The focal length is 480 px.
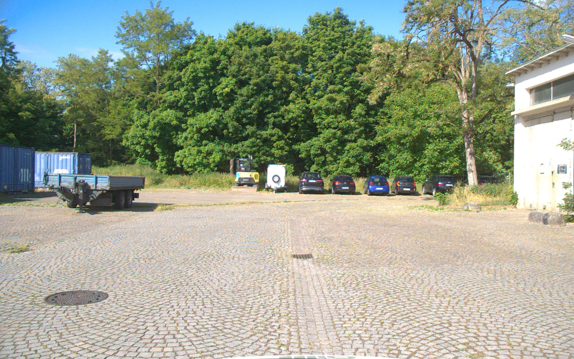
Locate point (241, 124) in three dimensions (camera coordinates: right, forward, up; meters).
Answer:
(-5.27, 50.25, 5.14)

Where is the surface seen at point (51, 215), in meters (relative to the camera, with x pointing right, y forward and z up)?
(-8.86, 17.83, -1.36)

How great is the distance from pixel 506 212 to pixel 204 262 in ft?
46.1

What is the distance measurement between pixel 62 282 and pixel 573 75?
56.5ft

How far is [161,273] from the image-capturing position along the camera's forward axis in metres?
7.60

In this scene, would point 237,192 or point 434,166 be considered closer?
point 237,192

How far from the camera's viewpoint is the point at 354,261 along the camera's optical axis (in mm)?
9215

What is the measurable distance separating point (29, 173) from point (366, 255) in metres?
25.2

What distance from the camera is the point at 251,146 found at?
4739cm

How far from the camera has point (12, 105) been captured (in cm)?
4501

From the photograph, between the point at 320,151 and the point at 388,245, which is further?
the point at 320,151

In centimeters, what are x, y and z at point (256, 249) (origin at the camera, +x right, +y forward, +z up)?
(-76, 1039, -149)

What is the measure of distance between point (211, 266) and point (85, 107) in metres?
50.1

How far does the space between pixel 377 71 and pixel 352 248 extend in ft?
54.4

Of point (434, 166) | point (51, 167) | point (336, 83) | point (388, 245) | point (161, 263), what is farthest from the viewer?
point (336, 83)

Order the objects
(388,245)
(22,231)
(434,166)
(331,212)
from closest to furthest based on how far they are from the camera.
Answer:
1. (388,245)
2. (22,231)
3. (331,212)
4. (434,166)

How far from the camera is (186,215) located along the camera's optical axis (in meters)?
18.5

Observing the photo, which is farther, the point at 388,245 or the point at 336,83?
the point at 336,83

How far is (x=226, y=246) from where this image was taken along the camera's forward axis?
10.6 metres

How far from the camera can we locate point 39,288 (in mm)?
6530

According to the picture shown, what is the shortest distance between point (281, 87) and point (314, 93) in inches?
313

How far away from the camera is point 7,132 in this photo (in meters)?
45.8

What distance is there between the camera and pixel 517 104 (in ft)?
67.6
